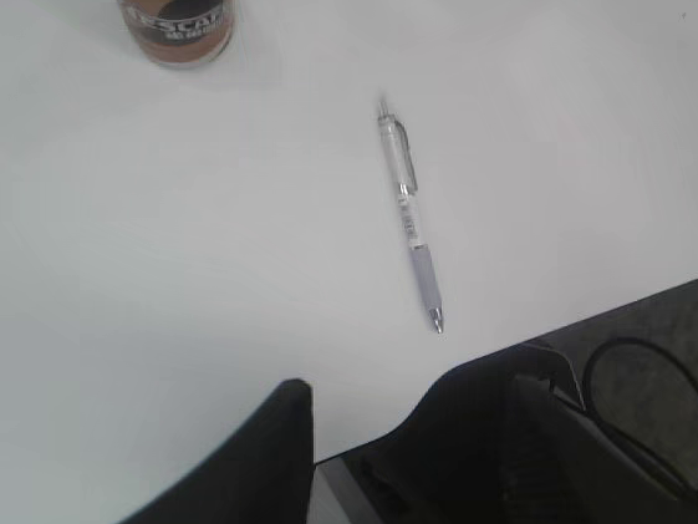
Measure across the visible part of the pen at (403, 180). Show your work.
Physical size: about 15.2 cm
Endpoints: (383, 96), (441, 332)
Apparent size = sqrt((441 - 383)^2 + (332 - 96)^2) = 243 px
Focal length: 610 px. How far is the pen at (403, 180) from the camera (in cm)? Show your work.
Depth = focal length * physical size / apparent size = 610 * 15.2 / 243 = 38.2 cm
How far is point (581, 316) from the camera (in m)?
0.412
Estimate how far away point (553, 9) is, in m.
0.421
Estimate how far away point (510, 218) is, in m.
0.402
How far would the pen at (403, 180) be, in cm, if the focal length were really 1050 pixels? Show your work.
Depth = focal length * physical size / apparent size = 1050 * 15.2 / 243 = 65.7 cm
